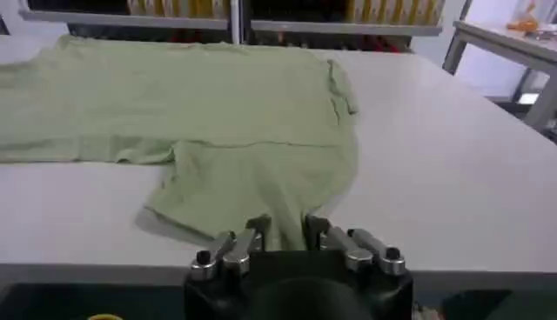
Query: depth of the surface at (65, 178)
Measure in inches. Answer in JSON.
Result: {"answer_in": 9.5}
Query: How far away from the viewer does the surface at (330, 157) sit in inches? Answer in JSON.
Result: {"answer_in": 11.6}
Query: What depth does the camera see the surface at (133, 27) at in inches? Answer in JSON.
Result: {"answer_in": 53.7}
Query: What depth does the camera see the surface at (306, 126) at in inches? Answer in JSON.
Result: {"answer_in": 13.5}
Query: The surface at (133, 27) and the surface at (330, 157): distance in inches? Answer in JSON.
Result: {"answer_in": 57.7}
